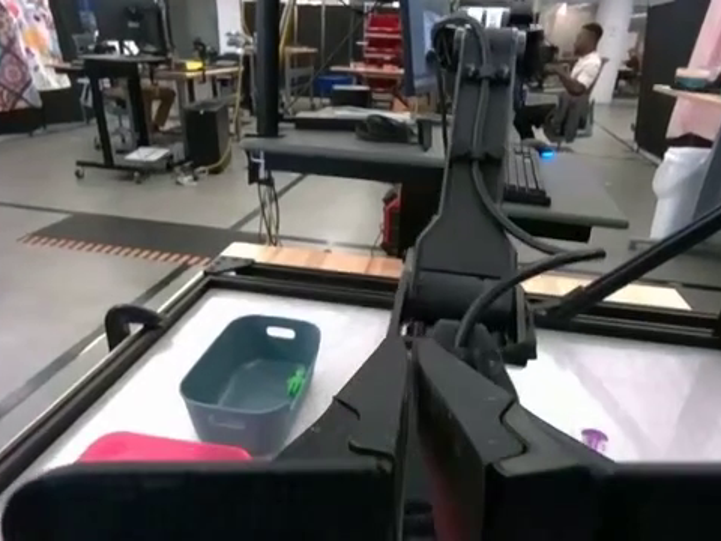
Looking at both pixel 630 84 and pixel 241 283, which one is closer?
pixel 241 283

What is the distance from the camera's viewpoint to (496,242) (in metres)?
0.301

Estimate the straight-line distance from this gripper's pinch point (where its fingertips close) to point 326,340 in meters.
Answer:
0.513

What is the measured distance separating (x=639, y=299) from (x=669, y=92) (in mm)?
2714

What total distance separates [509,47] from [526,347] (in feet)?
0.693

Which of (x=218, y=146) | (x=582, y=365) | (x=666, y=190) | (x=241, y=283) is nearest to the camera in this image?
(x=582, y=365)

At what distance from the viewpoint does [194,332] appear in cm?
62.0

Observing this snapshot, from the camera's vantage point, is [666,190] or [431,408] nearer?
[431,408]

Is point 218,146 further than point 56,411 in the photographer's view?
Yes

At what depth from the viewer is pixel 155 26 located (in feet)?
12.411

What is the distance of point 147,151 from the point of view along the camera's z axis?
167.59 inches

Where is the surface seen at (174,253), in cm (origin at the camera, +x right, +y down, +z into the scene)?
(-107.9, -10.0, 284.2)

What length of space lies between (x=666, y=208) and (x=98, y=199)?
3879mm

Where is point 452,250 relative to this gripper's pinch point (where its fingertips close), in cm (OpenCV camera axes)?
(4.6, -3.3, 19.3)

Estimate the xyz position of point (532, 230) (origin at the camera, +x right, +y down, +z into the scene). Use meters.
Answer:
(0.329, -0.076, 0.927)

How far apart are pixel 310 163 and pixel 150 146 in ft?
12.798

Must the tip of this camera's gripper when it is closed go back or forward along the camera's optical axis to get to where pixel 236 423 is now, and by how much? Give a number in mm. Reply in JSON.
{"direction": "forward", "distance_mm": 304}

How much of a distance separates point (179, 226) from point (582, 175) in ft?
8.780

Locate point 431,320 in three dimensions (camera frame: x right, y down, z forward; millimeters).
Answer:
(43, 30, 294)

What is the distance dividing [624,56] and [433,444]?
612.5cm

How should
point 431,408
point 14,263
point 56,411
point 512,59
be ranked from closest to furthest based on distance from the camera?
point 431,408 → point 512,59 → point 56,411 → point 14,263

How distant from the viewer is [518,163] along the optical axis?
116.5 cm

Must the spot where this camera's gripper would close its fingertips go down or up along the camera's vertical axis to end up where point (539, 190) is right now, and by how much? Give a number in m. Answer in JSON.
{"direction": "up", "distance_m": 0.180}

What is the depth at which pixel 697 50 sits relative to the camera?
150.67 inches

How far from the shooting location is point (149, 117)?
14.689 feet

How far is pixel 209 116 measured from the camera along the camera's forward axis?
4.105 m

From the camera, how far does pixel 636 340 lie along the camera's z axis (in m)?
0.633
